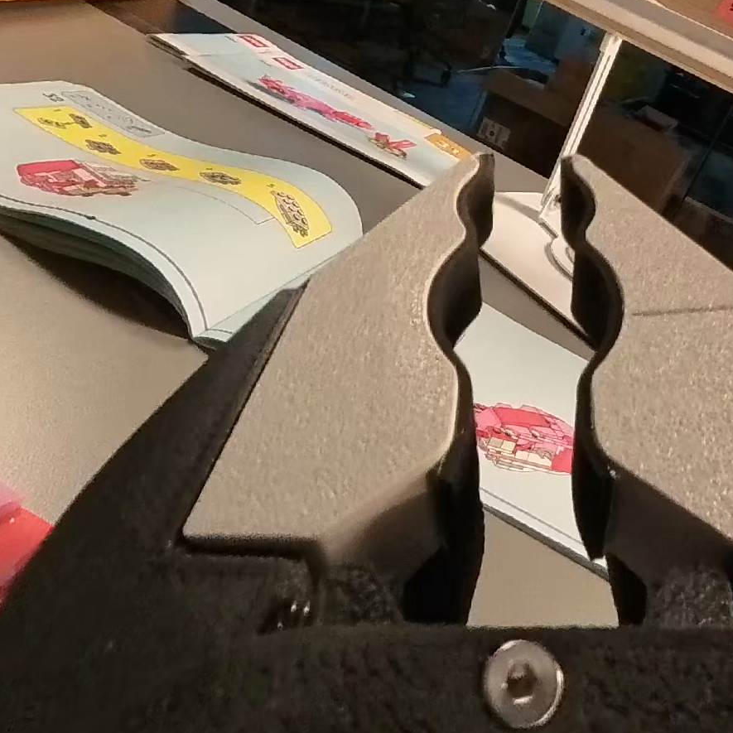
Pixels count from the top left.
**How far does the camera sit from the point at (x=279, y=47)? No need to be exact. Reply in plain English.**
It's about 60 centimetres away.

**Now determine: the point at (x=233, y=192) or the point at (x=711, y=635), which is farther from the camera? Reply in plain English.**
The point at (x=233, y=192) is more distant.

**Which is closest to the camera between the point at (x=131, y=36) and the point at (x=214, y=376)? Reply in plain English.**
It looks like the point at (x=214, y=376) is nearer.

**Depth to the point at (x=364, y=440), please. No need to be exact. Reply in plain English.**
The depth is 8 centimetres.

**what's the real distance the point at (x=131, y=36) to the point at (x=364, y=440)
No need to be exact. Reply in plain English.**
~50 centimetres

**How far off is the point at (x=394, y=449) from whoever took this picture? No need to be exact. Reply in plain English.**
It's about 8 centimetres away.

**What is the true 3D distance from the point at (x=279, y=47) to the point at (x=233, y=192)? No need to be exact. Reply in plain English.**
They're about 36 centimetres apart.

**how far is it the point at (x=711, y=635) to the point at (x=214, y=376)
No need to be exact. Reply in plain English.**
Best guess: 6 centimetres.

